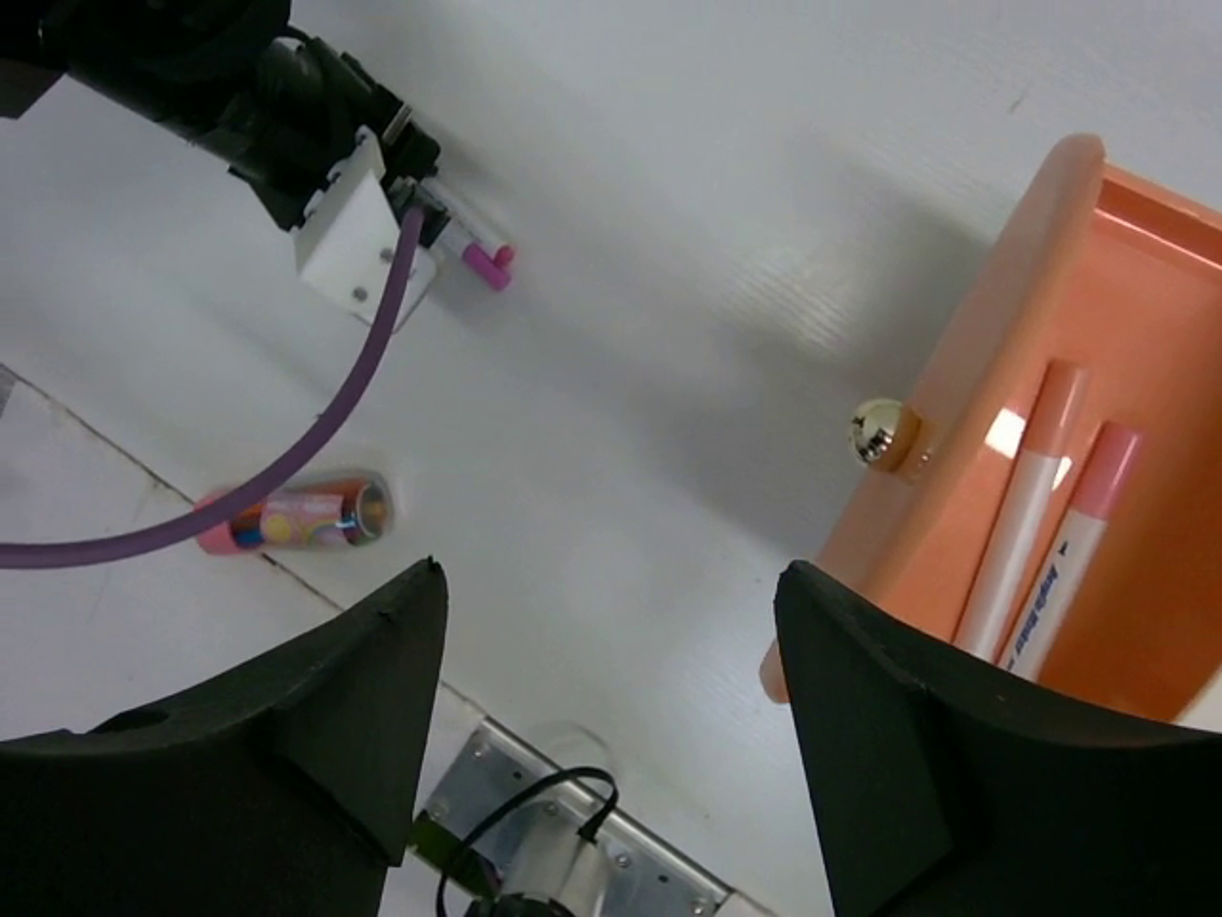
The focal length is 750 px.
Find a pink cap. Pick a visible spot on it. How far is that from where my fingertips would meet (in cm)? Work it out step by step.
Where the fingertips would meet: at (610, 577), depth ≈ 14.9 cm
Pink cap: at (1114, 453), depth ≈ 24.0 cm
Ahead = object depth − fingertip depth = 24.0 − 14.9 = 9.1 cm
Right of the fingertips ≈ 16.1 cm
Down from the fingertips ≈ -2.6 cm
Total distance = √(ahead² + right² + down²) = √(9.1² + 16.1² + (-2.6)²) = 18.7 cm
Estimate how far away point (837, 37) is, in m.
0.397
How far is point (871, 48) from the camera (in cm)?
39.5
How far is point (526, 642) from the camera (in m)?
0.498
